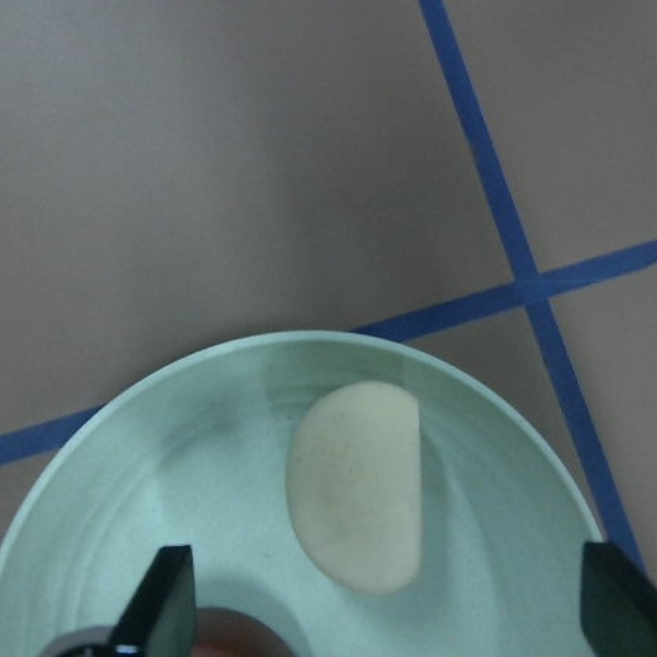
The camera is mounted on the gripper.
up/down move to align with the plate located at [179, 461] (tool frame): Up by 0.7 centimetres.
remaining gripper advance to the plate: 5.7 centimetres.
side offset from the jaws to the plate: Left by 6.5 centimetres.
